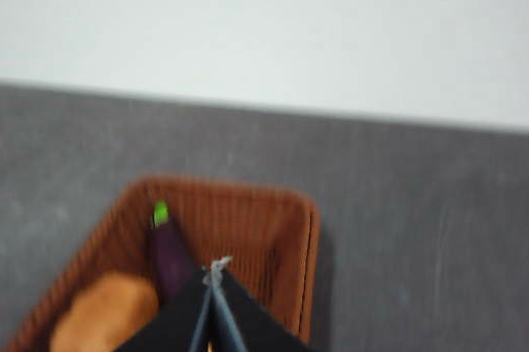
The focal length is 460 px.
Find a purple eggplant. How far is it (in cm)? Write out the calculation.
Location: (176, 267)
Edge pixels: (151, 255), (185, 242)
Size in the image = √((185 - 151)² + (255 - 242)²) = 36 px
Physical size ≈ 3.2 cm
Distance from the camera = focal length · physical size / size in the image = 460 · 3.2 / 36 = 40.9 cm
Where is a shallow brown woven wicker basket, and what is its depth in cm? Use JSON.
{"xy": [265, 226], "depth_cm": 47.0}
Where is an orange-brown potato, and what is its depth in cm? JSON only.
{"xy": [108, 312], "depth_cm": 32.5}
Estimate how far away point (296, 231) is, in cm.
43.5
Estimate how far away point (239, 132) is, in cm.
70.4
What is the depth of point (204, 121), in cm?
73.3
